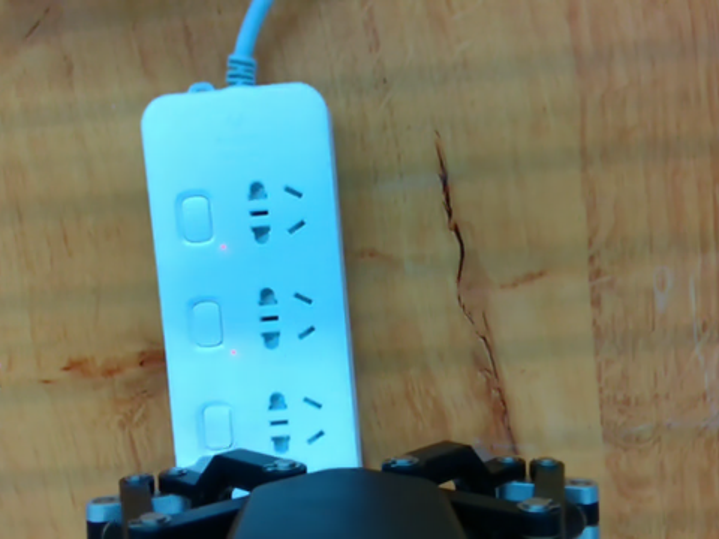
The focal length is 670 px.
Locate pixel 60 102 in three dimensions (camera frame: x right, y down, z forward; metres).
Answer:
(-0.131, -0.073, 0.296)

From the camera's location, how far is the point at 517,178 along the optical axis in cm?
29.2

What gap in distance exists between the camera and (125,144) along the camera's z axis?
11.67 inches

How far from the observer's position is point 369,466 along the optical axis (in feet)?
0.986

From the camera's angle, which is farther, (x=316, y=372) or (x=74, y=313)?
(x=74, y=313)

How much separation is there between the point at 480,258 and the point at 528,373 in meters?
0.055

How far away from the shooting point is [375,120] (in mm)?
293

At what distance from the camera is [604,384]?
0.296 metres

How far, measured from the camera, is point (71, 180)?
0.298m

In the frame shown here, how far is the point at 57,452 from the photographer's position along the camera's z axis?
0.304 m

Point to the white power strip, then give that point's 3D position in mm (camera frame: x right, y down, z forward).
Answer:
(312, 225), at (-19, -17, 266)

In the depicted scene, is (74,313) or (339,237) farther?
(74,313)

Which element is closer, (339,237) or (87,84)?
(339,237)

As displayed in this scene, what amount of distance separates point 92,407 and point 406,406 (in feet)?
0.463

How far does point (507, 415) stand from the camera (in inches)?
11.72

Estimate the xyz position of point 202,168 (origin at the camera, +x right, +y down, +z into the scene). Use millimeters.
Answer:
(-62, -40, 266)

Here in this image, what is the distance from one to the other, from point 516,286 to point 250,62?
146 mm

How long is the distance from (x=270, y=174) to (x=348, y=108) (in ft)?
0.171
